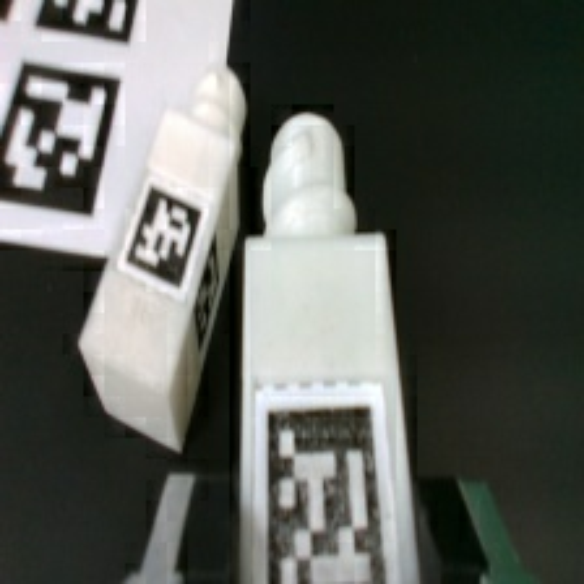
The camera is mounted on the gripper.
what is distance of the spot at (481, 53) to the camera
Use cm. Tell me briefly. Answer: Somewhere near 24.0 centimetres.
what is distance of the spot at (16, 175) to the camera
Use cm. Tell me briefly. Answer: Somewhere near 18.0 centimetres.
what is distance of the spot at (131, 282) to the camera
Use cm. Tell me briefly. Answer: Somewhere near 13.7 centimetres.
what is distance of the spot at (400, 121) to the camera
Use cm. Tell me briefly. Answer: Somewhere near 21.5 centimetres.
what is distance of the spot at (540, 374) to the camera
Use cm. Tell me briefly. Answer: Somewhere near 17.8 centimetres.
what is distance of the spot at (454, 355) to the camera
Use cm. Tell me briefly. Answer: Somewhere near 17.6 centimetres.
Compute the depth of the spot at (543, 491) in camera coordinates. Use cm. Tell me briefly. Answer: Estimated at 16.2 centimetres.
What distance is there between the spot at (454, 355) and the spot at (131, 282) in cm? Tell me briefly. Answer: It comes to 13.0 centimetres.
